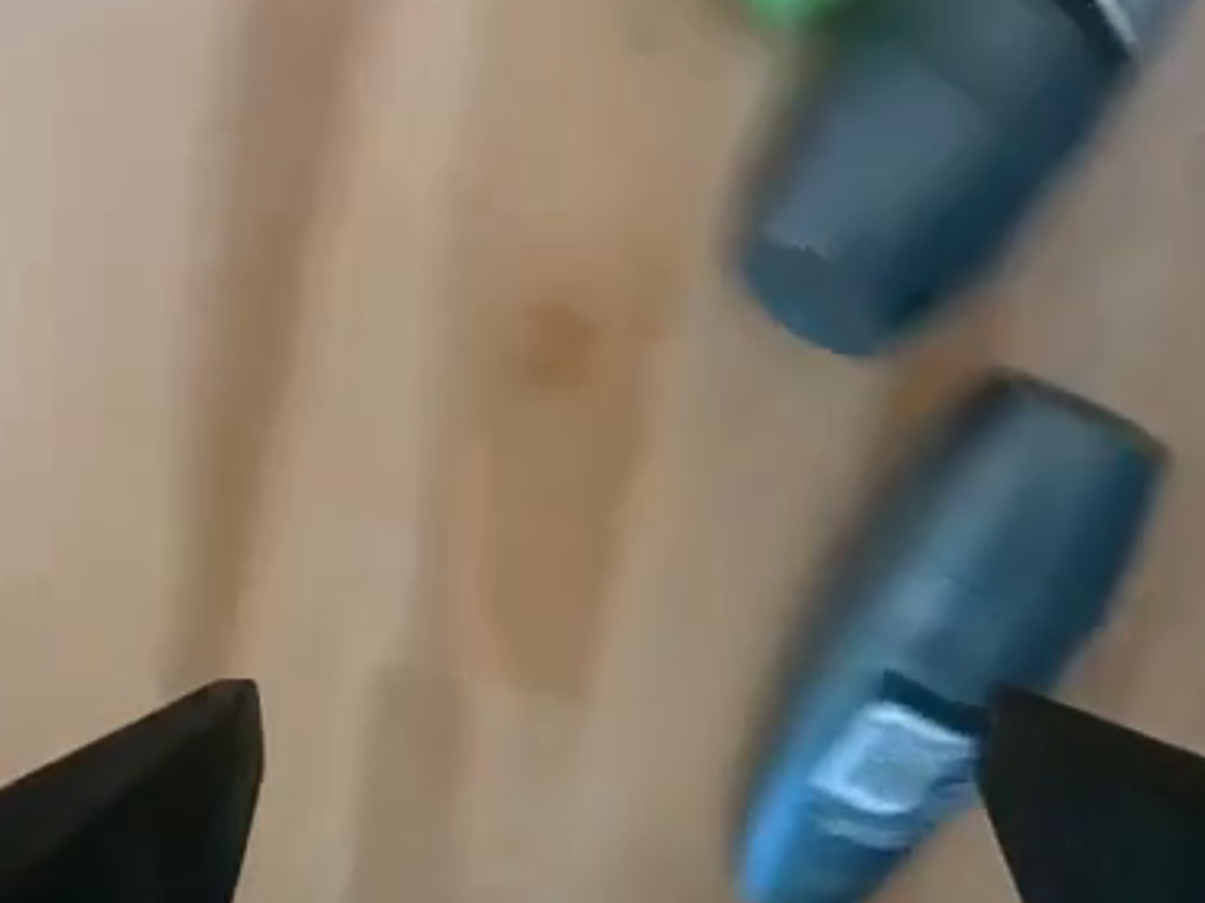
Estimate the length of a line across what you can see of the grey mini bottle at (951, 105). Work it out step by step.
Real span ≈ 4.2 cm
Endpoints: (849, 27), (1050, 181)
Span in the image = √((1050 − 849)² + (181 − 27)²) = 253 px
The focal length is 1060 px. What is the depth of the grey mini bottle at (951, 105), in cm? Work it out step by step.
Depth = focal length × real span ÷ span in the image = 1060 × 4.2 ÷ 253 = 17.6 cm
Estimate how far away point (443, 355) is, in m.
0.21
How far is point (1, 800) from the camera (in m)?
0.08
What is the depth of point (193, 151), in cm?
19.4
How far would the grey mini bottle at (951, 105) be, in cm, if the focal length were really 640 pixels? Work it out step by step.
Depth = focal length × real span ÷ span in the image = 640 × 4.2 ÷ 253 = 10.6 cm
